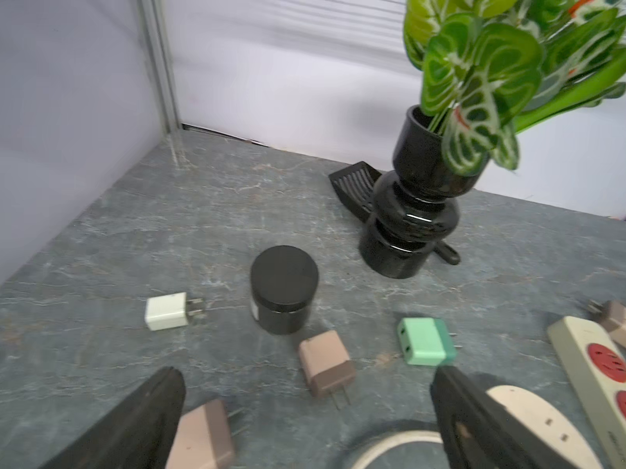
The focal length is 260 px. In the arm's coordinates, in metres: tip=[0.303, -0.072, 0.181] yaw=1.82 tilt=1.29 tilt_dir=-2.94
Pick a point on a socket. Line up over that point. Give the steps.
Socket: pixel (608, 370)
Going straight down, the gripper lands at: (271, 462)
Gap right in the picture ≈ 0.333 m
Gap up in the picture ≈ 0.069 m
Picture right, in the arm's axes = (cos(yaw), sin(yaw)) = (cos(1.82), sin(1.82)) = (-0.247, 0.969)
Picture up, in the arm's axes = (-sin(yaw), cos(yaw)) = (-0.969, -0.247)
Move = gap right × picture right + gap up × picture up = 0.333 × (-0.247, 0.969) + 0.069 × (-0.969, -0.247) = (-0.149, 0.306) m
Target = tip + move = (0.303, -0.072) + (-0.149, 0.306) = (0.154, 0.234) m
Length of the move = √((-0.149)² + 0.306²) = 0.340 m
Lined up before moving (within 0.02 m)? 0.340 ≥ 0.02, so no
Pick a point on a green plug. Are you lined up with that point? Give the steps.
Green plug: pixel (428, 347)
Going straight down, the gripper lands at: (271, 462)
Gap right in the picture ≈ 0.148 m
Gap up in the picture ≈ 0.083 m
Picture right, in the arm's axes = (cos(yaw), sin(yaw)) = (cos(1.82), sin(1.82)) = (-0.247, 0.969)
Picture up, in the arm's axes = (-sin(yaw), cos(yaw)) = (-0.969, -0.247)
Move = gap right × picture right + gap up × picture up = 0.148 × (-0.247, 0.969) + 0.083 × (-0.969, -0.247) = (-0.117, 0.123) m
Target = tip + move = (0.303, -0.072) + (-0.117, 0.123) = (0.186, 0.051) m
Length of the move = √((-0.117)² + 0.123²) = 0.170 m
Lined up (within 0.02 m)? 0.170 ≥ 0.02, so no
